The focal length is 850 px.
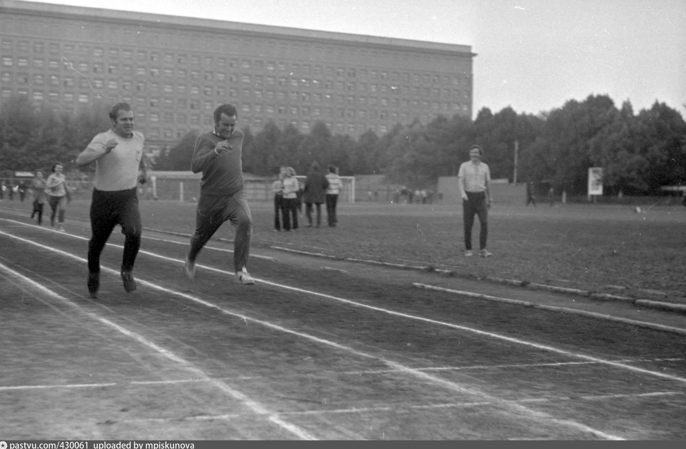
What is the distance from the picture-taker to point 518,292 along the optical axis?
9407mm

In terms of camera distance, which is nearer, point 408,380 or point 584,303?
point 408,380

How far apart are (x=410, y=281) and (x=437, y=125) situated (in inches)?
2092

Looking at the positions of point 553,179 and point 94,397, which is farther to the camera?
point 553,179

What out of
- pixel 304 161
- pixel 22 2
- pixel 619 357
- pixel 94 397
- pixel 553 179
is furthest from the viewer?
pixel 553 179

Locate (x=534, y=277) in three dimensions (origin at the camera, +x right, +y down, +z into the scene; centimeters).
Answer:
(249, 69, 1103)

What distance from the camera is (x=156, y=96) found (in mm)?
16951

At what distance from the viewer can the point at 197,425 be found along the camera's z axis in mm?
3523

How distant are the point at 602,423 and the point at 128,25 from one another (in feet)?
50.0

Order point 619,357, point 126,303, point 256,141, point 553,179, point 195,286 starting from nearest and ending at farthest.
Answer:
point 619,357, point 126,303, point 195,286, point 256,141, point 553,179

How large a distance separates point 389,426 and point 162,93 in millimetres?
14746

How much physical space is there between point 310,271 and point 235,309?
408 centimetres

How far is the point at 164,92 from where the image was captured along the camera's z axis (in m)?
17.6

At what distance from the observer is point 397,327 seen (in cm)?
652

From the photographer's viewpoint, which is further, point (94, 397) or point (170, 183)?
point (170, 183)

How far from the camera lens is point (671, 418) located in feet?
12.8

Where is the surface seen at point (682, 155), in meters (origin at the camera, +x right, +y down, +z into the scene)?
(24.05, -4.88, 59.98)

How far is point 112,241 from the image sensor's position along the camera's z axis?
16.2 m

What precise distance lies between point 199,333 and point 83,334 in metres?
0.78

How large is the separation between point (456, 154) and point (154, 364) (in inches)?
2746

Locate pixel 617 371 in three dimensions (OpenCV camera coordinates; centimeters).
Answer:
(164, 88, 506)

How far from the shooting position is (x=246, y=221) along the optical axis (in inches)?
337

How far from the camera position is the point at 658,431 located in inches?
144
